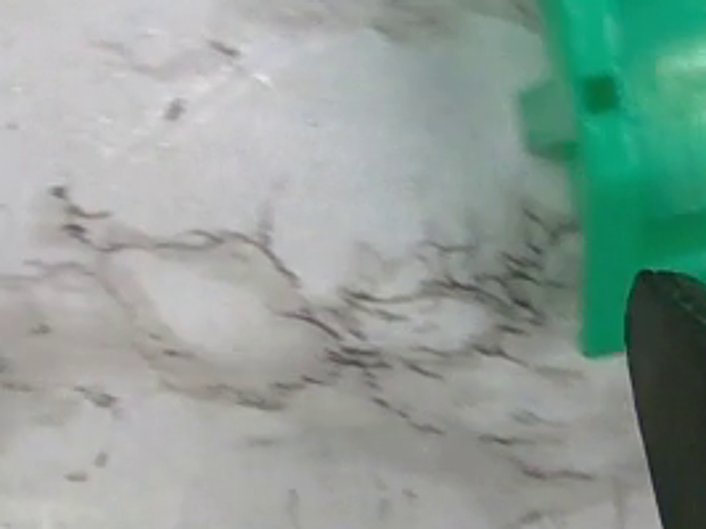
estimated depth of point column 173, row 453:
292 millimetres
estimated depth of point column 387, row 493:
293 millimetres
estimated depth of point column 215, row 3:
286 millimetres
estimated depth of point column 138, row 260:
290 millimetres
estimated depth of point column 38, row 67:
287 millimetres
estimated depth of point column 397, row 120:
287 millimetres
